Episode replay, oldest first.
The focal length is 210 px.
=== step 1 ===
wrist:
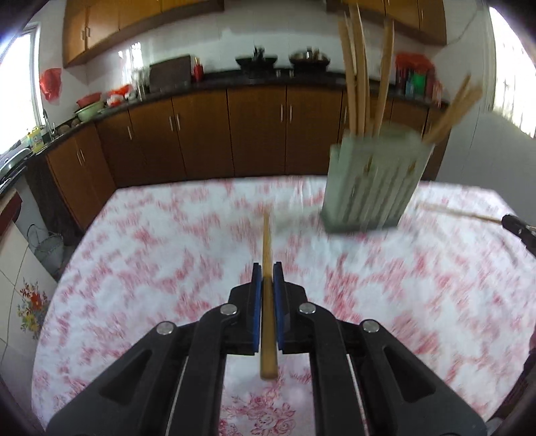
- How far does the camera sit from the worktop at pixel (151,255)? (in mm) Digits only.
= 248
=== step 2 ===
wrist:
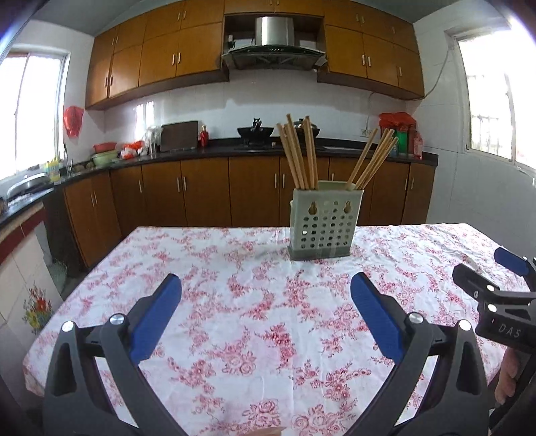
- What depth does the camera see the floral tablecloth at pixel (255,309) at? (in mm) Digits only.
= 276
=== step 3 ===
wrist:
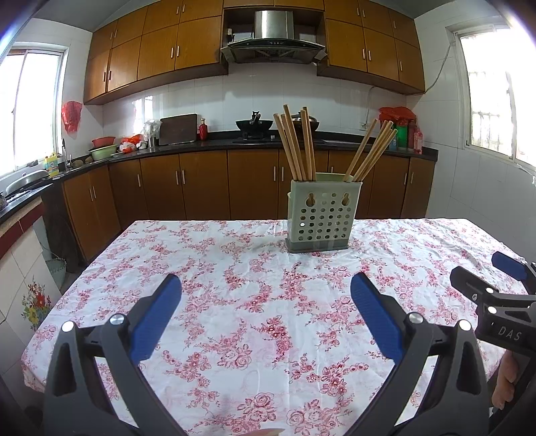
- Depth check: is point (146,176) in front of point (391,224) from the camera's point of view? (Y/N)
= N
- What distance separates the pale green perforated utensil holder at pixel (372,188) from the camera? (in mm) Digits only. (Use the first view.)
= 223
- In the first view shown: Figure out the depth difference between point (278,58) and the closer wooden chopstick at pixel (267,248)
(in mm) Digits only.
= 1220
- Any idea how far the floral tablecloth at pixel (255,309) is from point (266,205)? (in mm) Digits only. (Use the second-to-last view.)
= 1326
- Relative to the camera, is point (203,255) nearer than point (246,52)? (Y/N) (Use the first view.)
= Y
